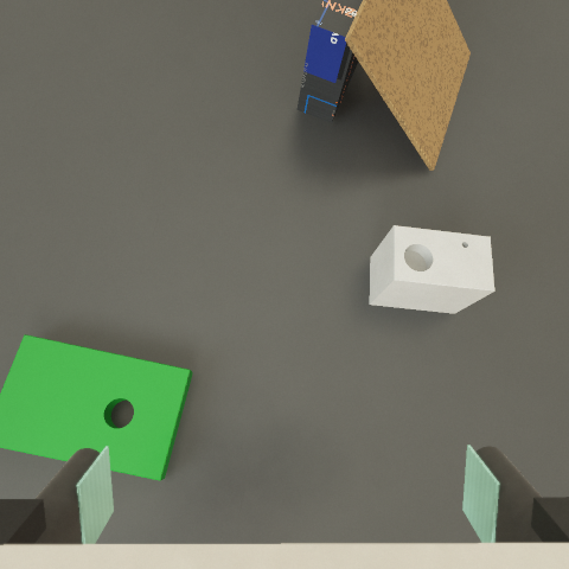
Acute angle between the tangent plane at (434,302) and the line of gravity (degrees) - 0°
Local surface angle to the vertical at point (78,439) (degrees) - 90°
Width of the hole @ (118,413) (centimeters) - 1.8 centimeters
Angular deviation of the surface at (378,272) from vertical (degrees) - 0°
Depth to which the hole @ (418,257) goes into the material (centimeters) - 1.1 centimeters
